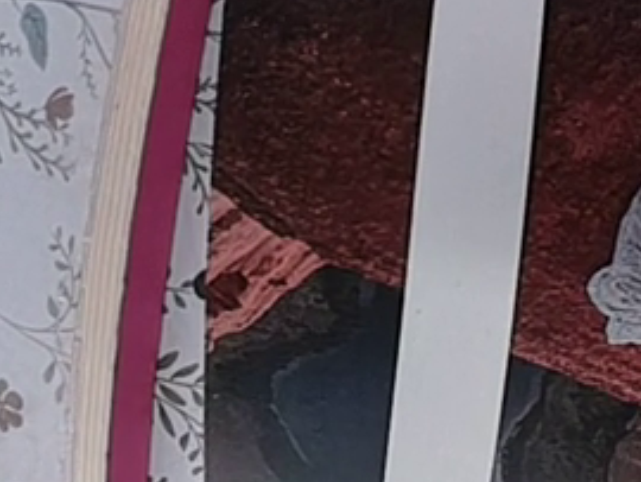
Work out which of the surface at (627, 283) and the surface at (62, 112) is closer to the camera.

surface at (627, 283)

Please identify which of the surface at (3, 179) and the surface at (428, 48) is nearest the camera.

surface at (428, 48)

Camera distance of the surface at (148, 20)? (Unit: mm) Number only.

196

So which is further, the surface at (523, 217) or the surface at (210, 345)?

surface at (210, 345)

